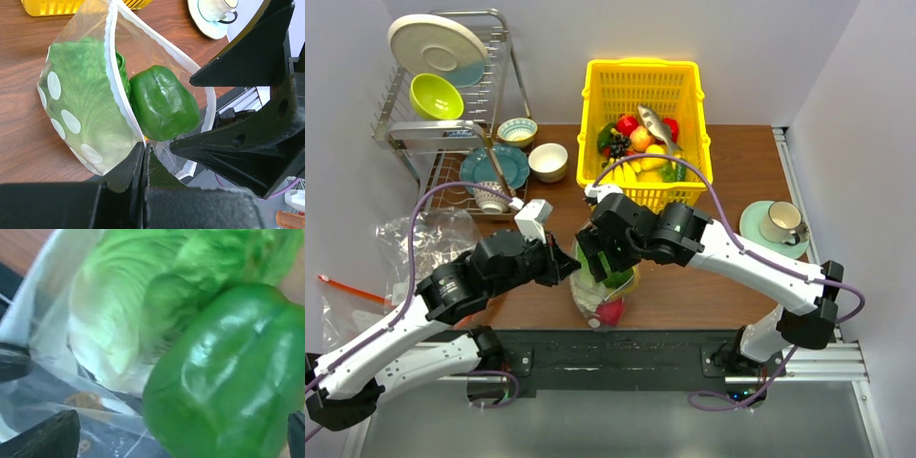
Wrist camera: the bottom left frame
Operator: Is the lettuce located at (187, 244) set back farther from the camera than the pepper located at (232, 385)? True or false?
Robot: true
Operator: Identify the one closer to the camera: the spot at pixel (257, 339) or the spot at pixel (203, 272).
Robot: spot at pixel (257, 339)
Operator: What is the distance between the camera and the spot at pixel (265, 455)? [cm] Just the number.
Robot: 16.2
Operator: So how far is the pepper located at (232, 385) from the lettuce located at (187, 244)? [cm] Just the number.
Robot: 7.4
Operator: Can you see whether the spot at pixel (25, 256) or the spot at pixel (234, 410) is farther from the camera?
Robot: spot at pixel (25, 256)
